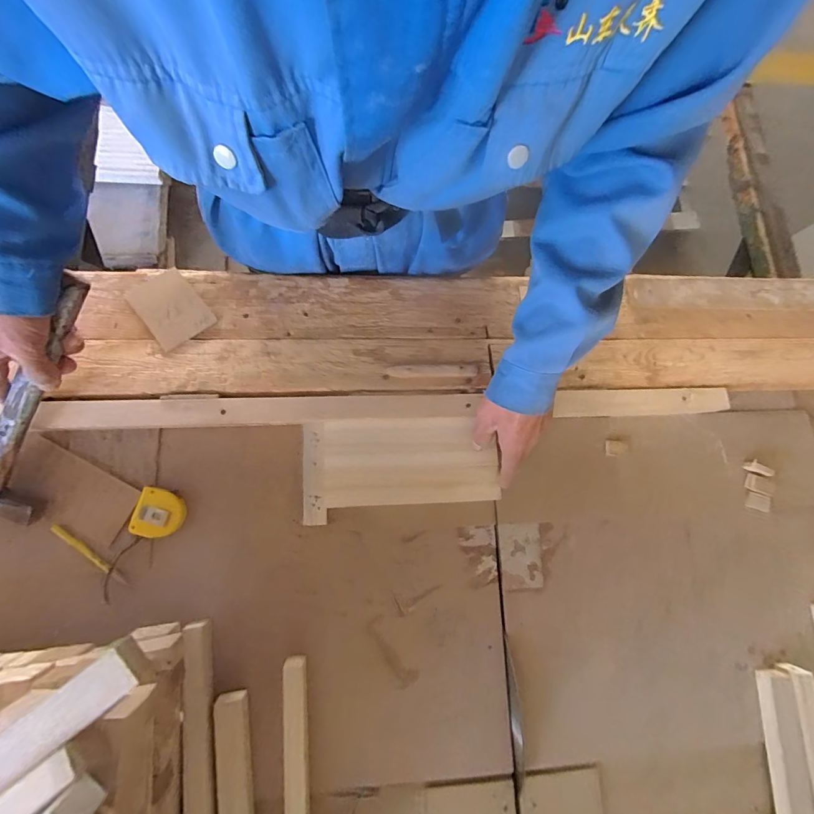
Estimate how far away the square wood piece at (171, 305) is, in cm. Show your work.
Edges: (147, 276), (192, 339)
Actual span ≈ 10.0 cm
Apparent span = sqrt((192 - 147)^2 + (339 - 276)^2) = 77 px
Focal length ≈ 390 px
Depth = focal length * actual span / apparent span = 390 * 10.0 / 77 = 50.6 cm
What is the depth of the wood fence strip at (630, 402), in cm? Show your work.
Edges: (553, 404), (729, 401)
Actual span ≈ 24.4 cm
Apparent span = sqrt((729 - 553)^2 + (404 - 401)^2) = 176 px
Depth = focal length * actual span / apparent span = 390 * 24.4 / 176 = 54.1 cm
